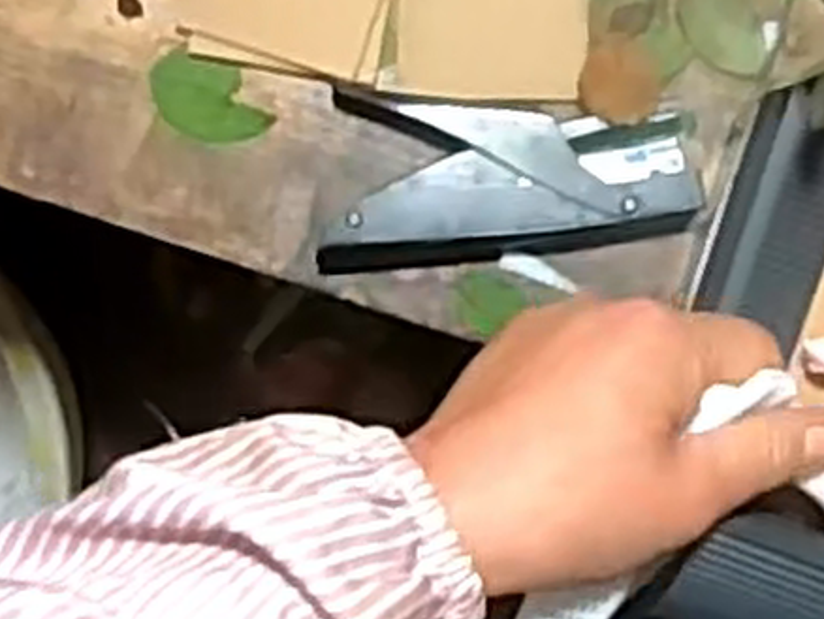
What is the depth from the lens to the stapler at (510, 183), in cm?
58.5
